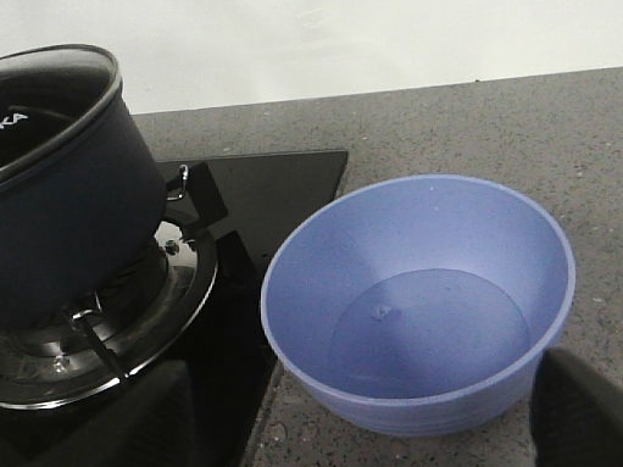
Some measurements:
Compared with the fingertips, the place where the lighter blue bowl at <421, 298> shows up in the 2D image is higher.
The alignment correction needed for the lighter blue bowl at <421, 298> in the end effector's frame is 3.5 centimetres right and 8.5 centimetres down.
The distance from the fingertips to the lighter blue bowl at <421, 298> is 23.3 centimetres.
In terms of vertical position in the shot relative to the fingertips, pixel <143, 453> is further down.
